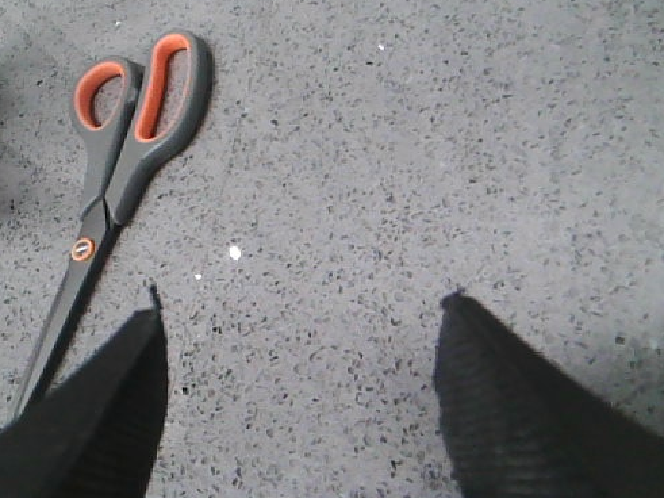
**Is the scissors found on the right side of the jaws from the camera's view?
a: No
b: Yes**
a

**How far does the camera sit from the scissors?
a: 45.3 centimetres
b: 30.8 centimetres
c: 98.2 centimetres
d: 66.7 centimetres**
b

